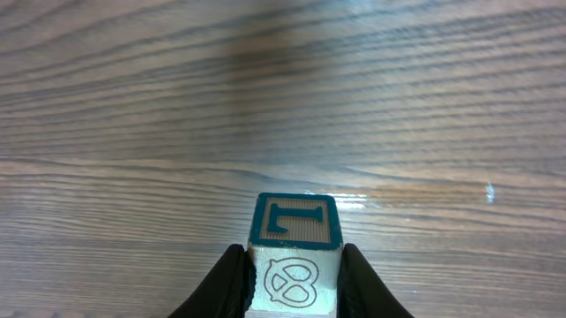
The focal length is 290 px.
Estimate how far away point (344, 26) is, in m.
0.160
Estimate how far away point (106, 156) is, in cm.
20.2
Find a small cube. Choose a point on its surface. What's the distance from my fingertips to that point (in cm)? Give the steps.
Where the fingertips would meet: at (280, 261), depth ≈ 9.5 cm
Small cube: at (295, 246), depth ≈ 8.6 cm
Ahead = object depth - fingertip depth = 8.6 - 9.5 = -0.9 cm
Right of the fingertips ≈ 0.5 cm
Down from the fingertips ≈ -0.8 cm
Distance = √(ahead² + right² + down²) = √((-0.9)² + 0.5² + (-0.8)²) = 1.3 cm
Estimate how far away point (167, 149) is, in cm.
19.7
